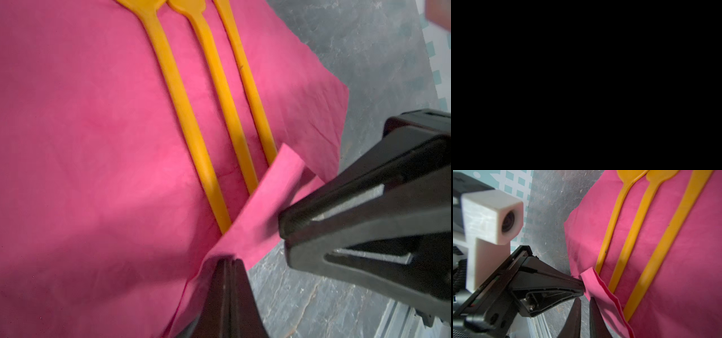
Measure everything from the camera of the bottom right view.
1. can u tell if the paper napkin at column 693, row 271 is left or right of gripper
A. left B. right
B. right
